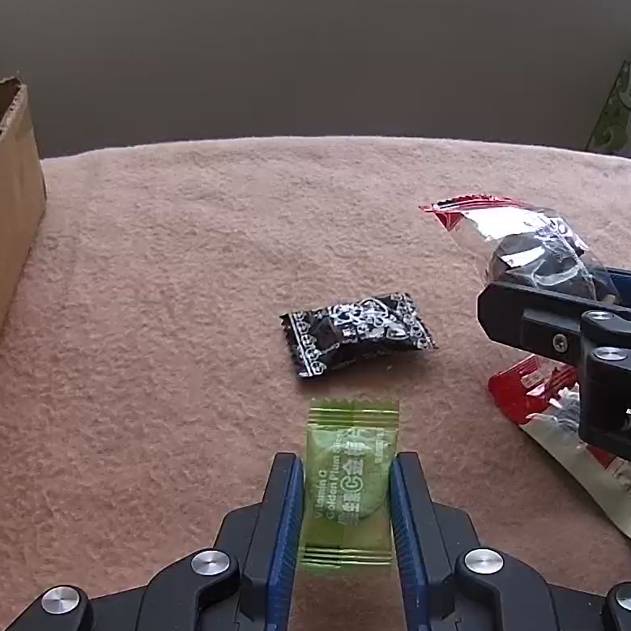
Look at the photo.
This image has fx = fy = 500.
Suppose a coordinate system puts the pink-cloth-covered worktop at (194, 255) at a lower x than the small black-and-white patterned sachet at (356, 332). Toward which image side, right or left, does x increase?
Answer:
Right.
If a vertical crop line were drawn between the pink-cloth-covered worktop at (194, 255) and the small green foil candy sachet at (348, 478), which side, left or right, should you keep to retain the pink-cloth-covered worktop at (194, 255)?
Answer:
Left.
